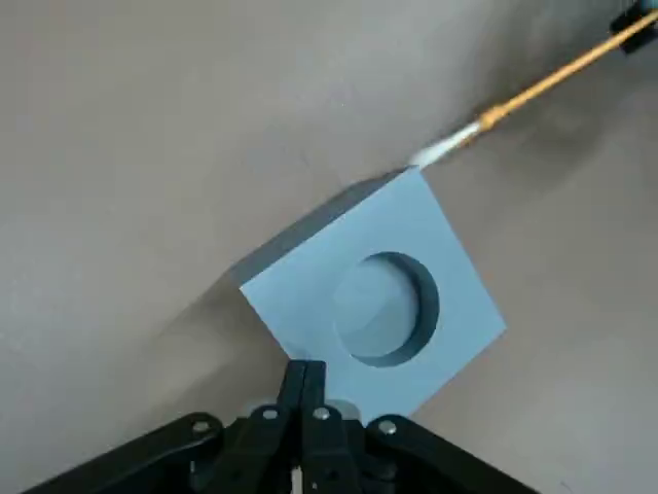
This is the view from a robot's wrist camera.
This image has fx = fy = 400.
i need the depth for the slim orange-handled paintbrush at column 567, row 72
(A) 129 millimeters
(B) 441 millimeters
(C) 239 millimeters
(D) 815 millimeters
C
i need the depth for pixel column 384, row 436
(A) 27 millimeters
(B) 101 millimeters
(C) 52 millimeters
B
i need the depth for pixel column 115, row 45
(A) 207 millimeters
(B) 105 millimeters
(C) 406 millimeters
A
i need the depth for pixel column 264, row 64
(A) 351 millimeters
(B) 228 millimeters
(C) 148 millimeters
B
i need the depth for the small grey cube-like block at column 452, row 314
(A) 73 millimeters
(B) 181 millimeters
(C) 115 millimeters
B
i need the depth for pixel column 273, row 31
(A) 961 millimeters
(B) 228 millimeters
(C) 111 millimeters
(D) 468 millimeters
B
